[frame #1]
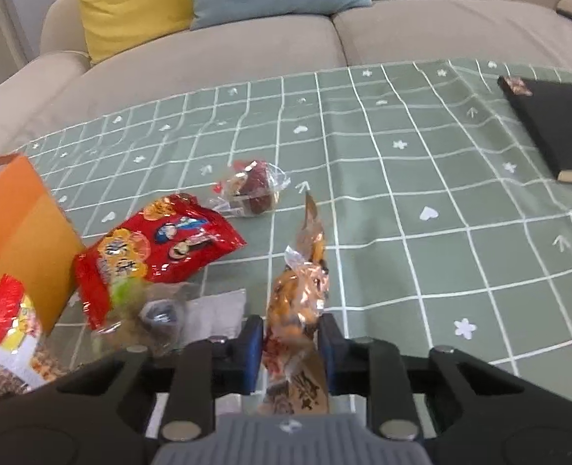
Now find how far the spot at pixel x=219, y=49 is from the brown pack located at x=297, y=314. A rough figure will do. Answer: ~0.63m
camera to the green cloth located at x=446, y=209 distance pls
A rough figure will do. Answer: Roughly 0.26m from the viewpoint.
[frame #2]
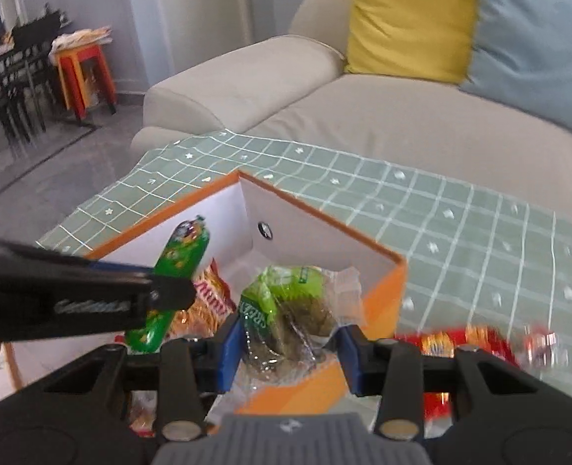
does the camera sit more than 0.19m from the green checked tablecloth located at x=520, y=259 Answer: yep
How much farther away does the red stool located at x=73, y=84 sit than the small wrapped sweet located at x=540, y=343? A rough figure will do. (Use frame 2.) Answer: I'd say 1.73m.
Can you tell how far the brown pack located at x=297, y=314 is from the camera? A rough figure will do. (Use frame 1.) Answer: I'd estimate 0.14m.
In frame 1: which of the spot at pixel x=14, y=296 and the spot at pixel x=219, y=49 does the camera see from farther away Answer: I think the spot at pixel x=219, y=49.
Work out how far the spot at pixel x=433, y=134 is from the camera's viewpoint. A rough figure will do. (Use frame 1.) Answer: The spot at pixel x=433, y=134 sits about 0.33m away.
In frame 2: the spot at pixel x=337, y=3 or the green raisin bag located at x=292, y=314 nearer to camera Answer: Looks like the green raisin bag located at x=292, y=314.
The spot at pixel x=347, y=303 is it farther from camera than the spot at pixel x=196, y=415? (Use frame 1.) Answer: yep
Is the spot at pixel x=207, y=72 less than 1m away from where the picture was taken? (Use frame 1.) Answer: yep
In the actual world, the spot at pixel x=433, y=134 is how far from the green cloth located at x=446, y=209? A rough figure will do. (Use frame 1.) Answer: Roughly 0.11m.
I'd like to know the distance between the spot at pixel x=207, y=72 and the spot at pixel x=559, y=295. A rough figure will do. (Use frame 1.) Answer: About 0.57m apart.
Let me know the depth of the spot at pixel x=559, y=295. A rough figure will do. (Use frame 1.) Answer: That's 0.19m.
